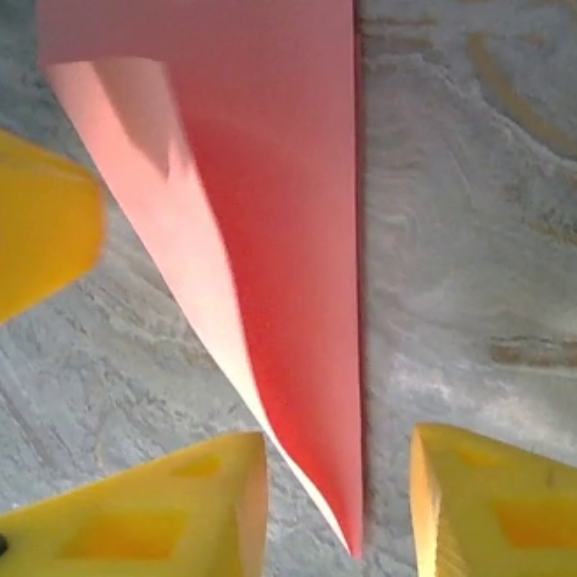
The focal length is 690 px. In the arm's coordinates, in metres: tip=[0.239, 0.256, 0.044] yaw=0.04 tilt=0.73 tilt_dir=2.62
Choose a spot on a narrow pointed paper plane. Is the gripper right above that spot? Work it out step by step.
Narrow pointed paper plane: pixel (242, 44)
Spot straight below the gripper: (443, 398)
Error right in the picture ≈ -0.041 m
Error up in the picture ≈ 0.064 m
Picture right, in the arm's axes = (cos(yaw), sin(yaw)) = (cos(0.04), sin(0.04)) = (0.999, 0.040)
Picture up, in the arm's axes = (-sin(yaw), cos(yaw)) = (-0.040, 0.999)
Move = error right × picture right + error up × picture up = -0.041 × (0.999, 0.040) + 0.064 × (-0.040, 0.999) = (-0.044, 0.062) m
New position = tip + move = (0.239, 0.256) + (-0.044, 0.062) = (0.195, 0.318) m
Distance to move = √((-0.044)² + 0.062²) = 0.076 m
Lined up (within 0.02 m)? 0.076 ≥ 0.02, so no
